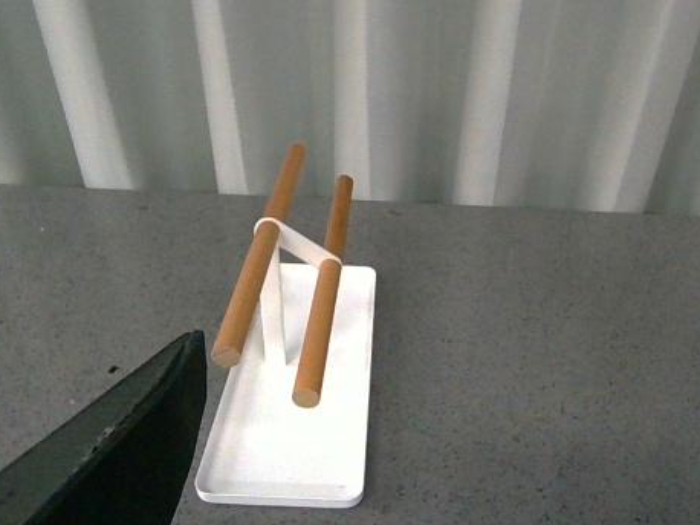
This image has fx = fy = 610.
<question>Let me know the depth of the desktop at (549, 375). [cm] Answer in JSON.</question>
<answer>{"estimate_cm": 48.0}</answer>
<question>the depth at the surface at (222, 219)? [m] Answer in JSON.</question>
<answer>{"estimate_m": 0.673}</answer>
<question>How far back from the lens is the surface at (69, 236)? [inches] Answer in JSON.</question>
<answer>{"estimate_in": 25.2}</answer>
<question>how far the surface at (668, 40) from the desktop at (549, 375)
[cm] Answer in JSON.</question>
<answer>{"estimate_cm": 35.5}</answer>
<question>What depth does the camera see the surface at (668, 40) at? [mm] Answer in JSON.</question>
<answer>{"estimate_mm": 566}</answer>
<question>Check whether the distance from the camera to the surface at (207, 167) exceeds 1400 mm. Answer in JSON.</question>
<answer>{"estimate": false}</answer>
